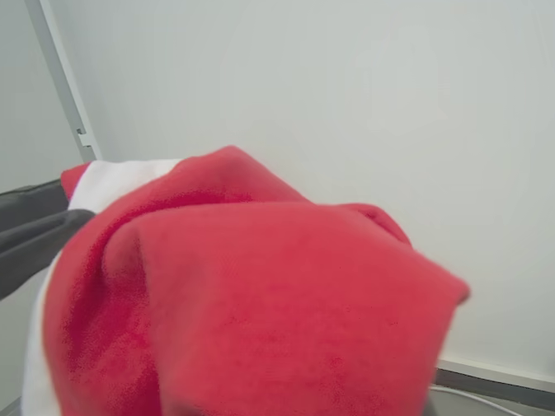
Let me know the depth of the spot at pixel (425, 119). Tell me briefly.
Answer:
21.7 inches from the camera.
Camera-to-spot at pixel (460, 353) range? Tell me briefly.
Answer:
Looks like 26.8 inches.
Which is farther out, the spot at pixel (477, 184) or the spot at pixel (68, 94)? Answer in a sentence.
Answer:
I'd go with the spot at pixel (68, 94).
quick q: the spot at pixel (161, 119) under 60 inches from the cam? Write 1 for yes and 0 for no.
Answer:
1
